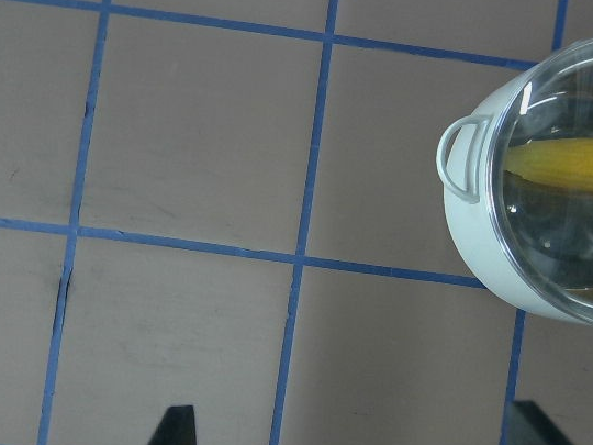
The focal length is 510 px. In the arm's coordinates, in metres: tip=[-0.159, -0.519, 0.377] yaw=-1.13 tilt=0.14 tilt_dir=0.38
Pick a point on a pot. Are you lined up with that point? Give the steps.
Pot: at (547, 173)
Where the gripper would land: (316, 298)
Error right in the picture ≈ 0.210 m
Error up in the picture ≈ 0.120 m
Picture right, in the arm's axes = (cos(yaw), sin(yaw)) = (cos(-1.13), sin(-1.13)) = (0.427, -0.904)
Picture up, in the arm's axes = (-sin(yaw), cos(yaw)) = (0.904, 0.427)
Move = error right · picture right + error up · picture up = 0.210 · (0.427, -0.904) + 0.120 · (0.904, 0.427) = (0.198, -0.139) m
New position = tip + move = (-0.159, -0.519) + (0.198, -0.139) = (0.039, -0.658) m
Length of the move = √(0.198² + (-0.139)²) = 0.242 m
Lined up (within 0.02 m)? 0.242 ≥ 0.02, so no
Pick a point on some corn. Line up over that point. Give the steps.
Corn: at (579, 164)
Where the gripper would land: (316, 298)
Error right in the picture ≈ 0.233 m
Error up in the picture ≈ 0.126 m
Picture right, in the arm's axes = (cos(yaw), sin(yaw)) = (cos(-1.13), sin(-1.13)) = (0.427, -0.904)
Picture up, in the arm's axes = (-sin(yaw), cos(yaw)) = (0.904, 0.427)
Move = error right · picture right + error up · picture up = 0.233 · (0.427, -0.904) + 0.126 · (0.904, 0.427) = (0.213, -0.157) m
New position = tip + move = (-0.159, -0.519) + (0.213, -0.157) = (0.054, -0.676) m
Length of the move = √(0.213² + (-0.157)²) = 0.265 m
Lined up already (within 0.02 m)? 0.265 ≥ 0.02, so no
